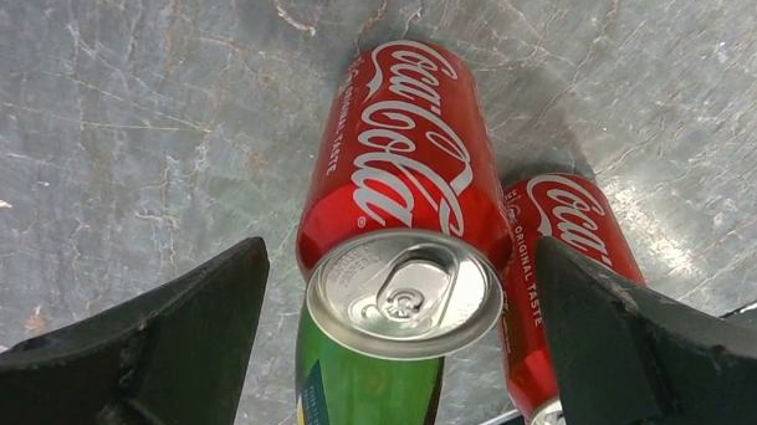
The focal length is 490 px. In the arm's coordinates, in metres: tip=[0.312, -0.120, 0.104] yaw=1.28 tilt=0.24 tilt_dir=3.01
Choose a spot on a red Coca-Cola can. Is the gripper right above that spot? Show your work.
Red Coca-Cola can: pixel (404, 167)
Where the gripper would land: (397, 242)
Gap right in the picture ≈ 0.003 m
Gap up in the picture ≈ 0.031 m
Picture right, in the arm's axes = (cos(yaw), sin(yaw)) = (cos(1.28), sin(1.28)) = (0.287, 0.958)
Picture up, in the arm's axes = (-sin(yaw), cos(yaw)) = (-0.958, 0.287)
Move = gap right · picture right + gap up · picture up = 0.003 · (0.287, 0.958) + 0.031 · (-0.958, 0.287) = (-0.029, 0.012) m
New position = tip + move = (0.312, -0.120) + (-0.029, 0.012) = (0.283, -0.108) m
Length of the move = √((-0.029)² + 0.012²) = 0.031 m
Lined up (within 0.02 m)? 0.031 ≥ 0.02, so no
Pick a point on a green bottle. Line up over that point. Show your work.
Green bottle: pixel (366, 409)
Where the gripper would land: (397, 242)
Gap right in the picture ≈ -0.011 m
Gap up in the picture ≈ -0.067 m
Picture right, in the arm's axes = (cos(yaw), sin(yaw)) = (cos(1.28), sin(1.28)) = (0.287, 0.958)
Picture up, in the arm's axes = (-sin(yaw), cos(yaw)) = (-0.958, 0.287)
Move = gap right · picture right + gap up · picture up = -0.011 · (0.287, 0.958) + (-0.067) · (-0.958, 0.287) = (0.061, -0.030) m
New position = tip + move = (0.312, -0.120) + (0.061, -0.030) = (0.373, -0.150) m
Length of the move = √(0.061² + (-0.030)²) = 0.068 m
Lined up to begin with (within 0.02 m)? 0.068 ≥ 0.02, so no
